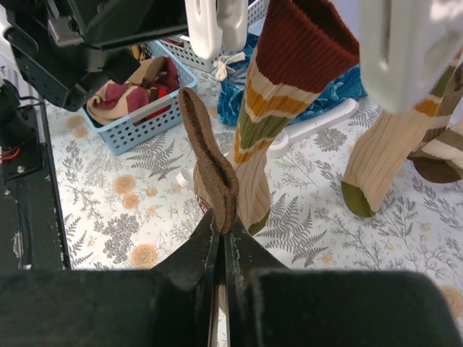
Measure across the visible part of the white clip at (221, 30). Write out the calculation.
Actual size ≈ 2.1 cm
Endpoints: (189, 30), (246, 30)
Size in pixels = 246 − 189 = 57 px
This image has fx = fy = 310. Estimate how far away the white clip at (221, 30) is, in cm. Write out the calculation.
Depth = focal length × actual size / size in pixels = 310 × 2.1 / 57 = 11.4 cm
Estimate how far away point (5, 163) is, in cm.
59.8
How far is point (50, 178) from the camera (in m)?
0.581
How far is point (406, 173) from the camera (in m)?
0.534
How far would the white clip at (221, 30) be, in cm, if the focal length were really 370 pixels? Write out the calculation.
Depth = focal length × actual size / size in pixels = 370 × 2.1 / 57 = 13.6 cm
